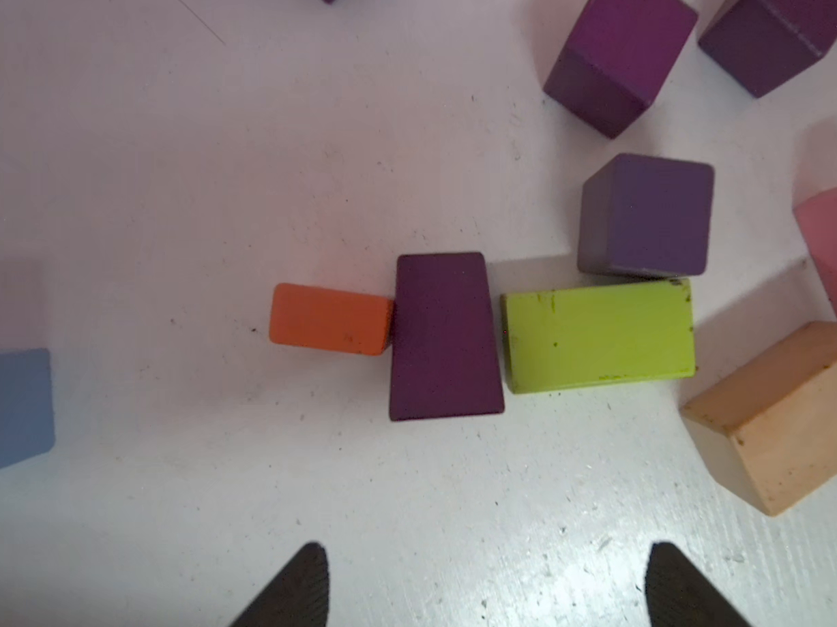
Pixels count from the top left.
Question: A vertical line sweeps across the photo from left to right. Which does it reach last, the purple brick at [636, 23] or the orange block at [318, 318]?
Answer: the purple brick

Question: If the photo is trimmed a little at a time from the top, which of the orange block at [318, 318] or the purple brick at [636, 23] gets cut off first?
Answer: the purple brick

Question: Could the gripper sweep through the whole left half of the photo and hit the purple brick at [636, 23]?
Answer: no

